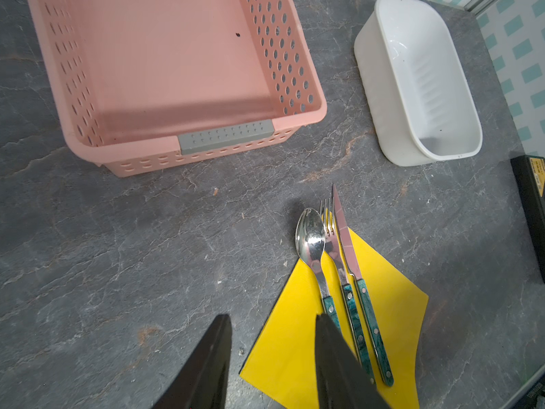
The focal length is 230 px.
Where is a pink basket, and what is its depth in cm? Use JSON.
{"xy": [180, 82], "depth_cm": 26.2}
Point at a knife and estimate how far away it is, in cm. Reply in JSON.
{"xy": [341, 223], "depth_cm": 30.2}
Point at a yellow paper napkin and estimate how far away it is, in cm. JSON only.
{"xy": [280, 365], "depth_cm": 24.1}
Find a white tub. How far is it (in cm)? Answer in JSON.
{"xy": [423, 111], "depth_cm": 41.7}
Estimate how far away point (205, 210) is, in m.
0.25
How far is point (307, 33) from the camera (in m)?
0.35
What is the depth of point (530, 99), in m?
0.55
